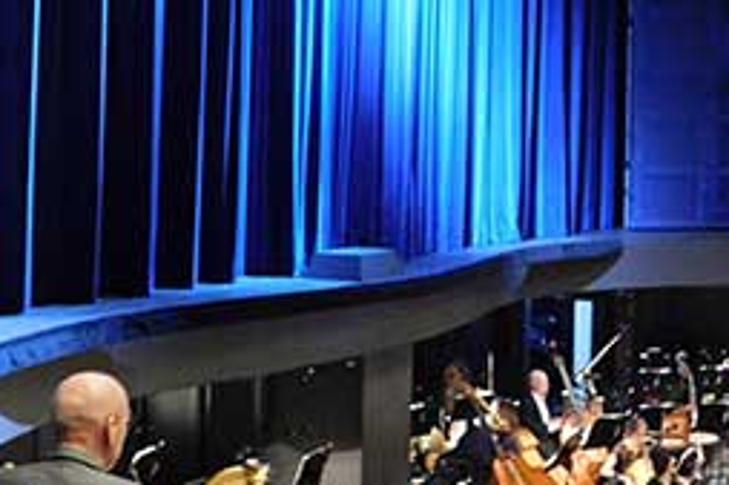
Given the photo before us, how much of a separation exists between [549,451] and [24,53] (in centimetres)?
461

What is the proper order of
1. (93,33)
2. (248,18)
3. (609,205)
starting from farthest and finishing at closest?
1. (609,205)
2. (248,18)
3. (93,33)

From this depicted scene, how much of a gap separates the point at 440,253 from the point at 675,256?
3.84 metres

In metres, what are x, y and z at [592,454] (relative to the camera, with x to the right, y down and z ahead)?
(1.53, 1.42, 10.69)

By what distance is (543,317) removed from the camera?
18833 millimetres

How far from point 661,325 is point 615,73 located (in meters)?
3.20

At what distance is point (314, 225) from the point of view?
1250 cm

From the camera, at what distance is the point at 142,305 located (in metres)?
9.36

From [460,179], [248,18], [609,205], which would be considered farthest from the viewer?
[609,205]

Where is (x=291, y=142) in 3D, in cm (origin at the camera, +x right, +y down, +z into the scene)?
(-55, -75, 1195)

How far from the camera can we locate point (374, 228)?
43.3ft

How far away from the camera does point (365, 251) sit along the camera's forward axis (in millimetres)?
12127

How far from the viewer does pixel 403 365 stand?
11906mm

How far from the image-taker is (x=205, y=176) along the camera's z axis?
1099 centimetres

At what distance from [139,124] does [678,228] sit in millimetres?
10944

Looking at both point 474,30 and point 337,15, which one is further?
point 474,30

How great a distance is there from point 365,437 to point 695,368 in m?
7.02

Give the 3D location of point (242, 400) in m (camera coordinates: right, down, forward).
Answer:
(-0.88, 1.14, 11.71)

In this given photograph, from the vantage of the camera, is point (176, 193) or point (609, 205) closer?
point (176, 193)

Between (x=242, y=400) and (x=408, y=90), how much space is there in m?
3.59

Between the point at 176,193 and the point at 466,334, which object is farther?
the point at 466,334

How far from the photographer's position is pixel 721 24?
1980 cm

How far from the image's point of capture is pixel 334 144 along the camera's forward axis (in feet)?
42.5
